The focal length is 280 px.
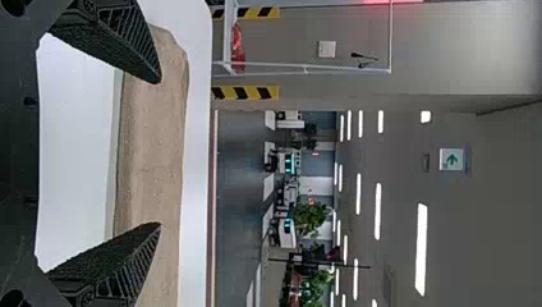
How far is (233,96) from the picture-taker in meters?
2.223

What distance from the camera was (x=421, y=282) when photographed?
385.4 centimetres

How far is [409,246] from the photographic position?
4374mm

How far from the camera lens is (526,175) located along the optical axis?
6.889 ft

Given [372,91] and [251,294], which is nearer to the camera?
[372,91]

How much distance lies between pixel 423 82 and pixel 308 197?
8004 mm

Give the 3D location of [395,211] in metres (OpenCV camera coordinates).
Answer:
(2.304, 1.099, 5.107)

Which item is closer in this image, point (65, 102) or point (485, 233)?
point (65, 102)

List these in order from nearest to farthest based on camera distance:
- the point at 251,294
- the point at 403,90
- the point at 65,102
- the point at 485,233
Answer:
the point at 65,102, the point at 403,90, the point at 485,233, the point at 251,294

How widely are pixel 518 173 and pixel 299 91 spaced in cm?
185.5

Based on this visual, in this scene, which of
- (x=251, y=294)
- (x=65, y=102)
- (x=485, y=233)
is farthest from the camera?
(x=251, y=294)

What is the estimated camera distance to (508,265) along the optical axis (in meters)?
2.268

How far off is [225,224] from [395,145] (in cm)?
348.3

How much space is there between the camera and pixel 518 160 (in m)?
2.178

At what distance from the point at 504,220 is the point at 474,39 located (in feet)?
5.019

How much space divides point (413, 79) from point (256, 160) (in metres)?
4.051

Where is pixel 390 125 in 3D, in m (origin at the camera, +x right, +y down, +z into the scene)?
(2.414, -0.534, 5.589)

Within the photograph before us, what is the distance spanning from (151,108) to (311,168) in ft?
31.623

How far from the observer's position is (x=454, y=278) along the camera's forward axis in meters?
3.065

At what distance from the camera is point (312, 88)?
6.937ft

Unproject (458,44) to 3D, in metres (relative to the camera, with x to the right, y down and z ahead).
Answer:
(1.338, -0.774, 1.960)

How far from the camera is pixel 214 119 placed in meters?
3.079

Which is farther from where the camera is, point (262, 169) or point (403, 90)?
point (262, 169)
